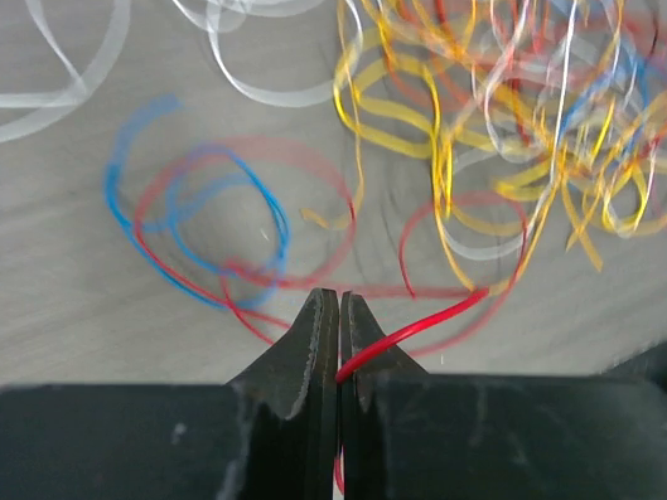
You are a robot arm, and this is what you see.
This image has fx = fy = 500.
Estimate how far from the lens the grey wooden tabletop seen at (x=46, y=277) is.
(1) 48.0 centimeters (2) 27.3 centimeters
2
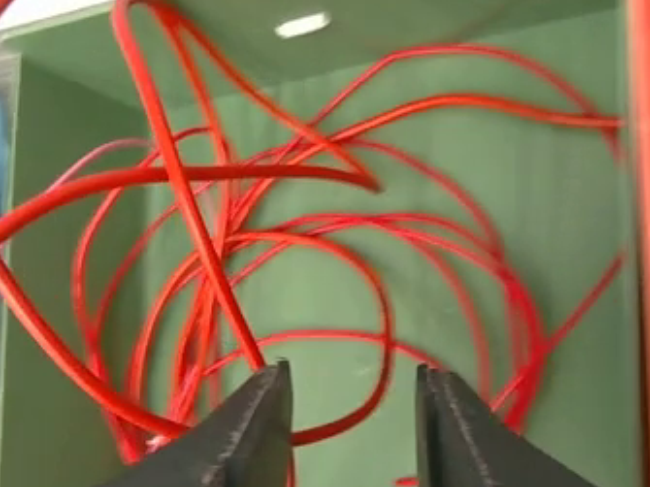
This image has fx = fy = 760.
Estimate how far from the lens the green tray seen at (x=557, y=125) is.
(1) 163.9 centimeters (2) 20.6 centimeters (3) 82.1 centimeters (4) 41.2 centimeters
2
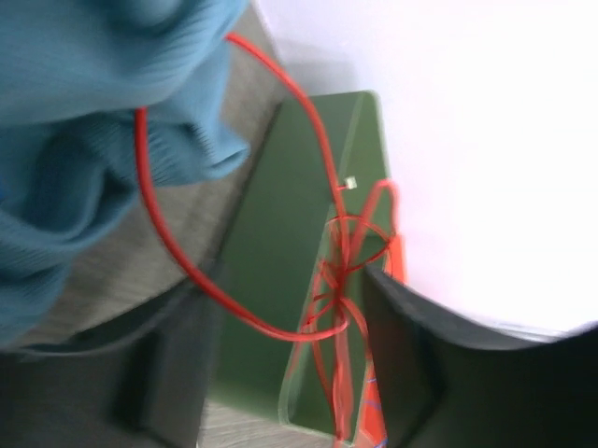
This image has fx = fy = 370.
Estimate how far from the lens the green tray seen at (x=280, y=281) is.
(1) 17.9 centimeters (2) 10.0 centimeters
1
